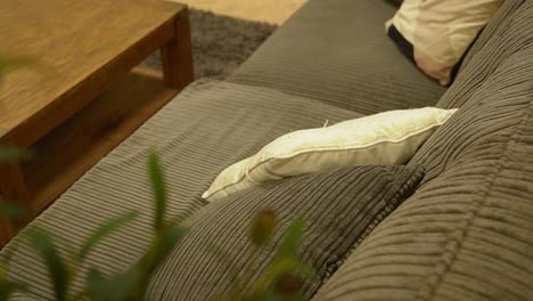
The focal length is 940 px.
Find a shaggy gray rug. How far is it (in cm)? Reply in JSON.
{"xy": [220, 43], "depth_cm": 347.7}
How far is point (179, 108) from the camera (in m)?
2.487
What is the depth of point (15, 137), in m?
2.279
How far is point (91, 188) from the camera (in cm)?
221.3
